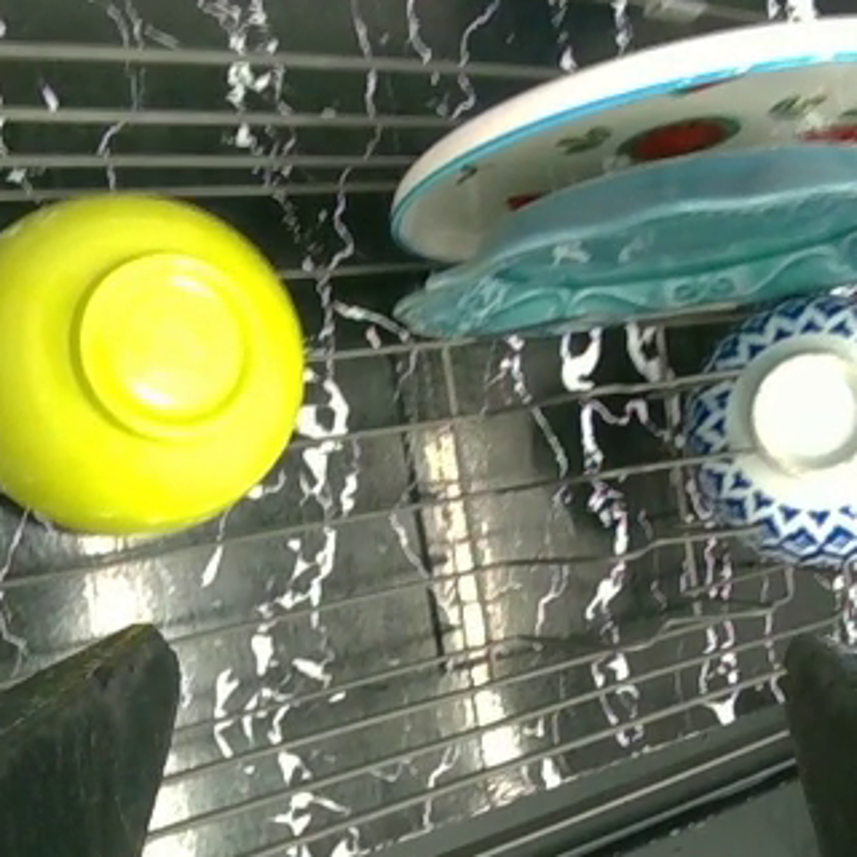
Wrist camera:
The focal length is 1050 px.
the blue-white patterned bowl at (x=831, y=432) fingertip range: 28.3cm
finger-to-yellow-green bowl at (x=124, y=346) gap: 18.4cm
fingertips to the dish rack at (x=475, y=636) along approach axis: 16.3cm
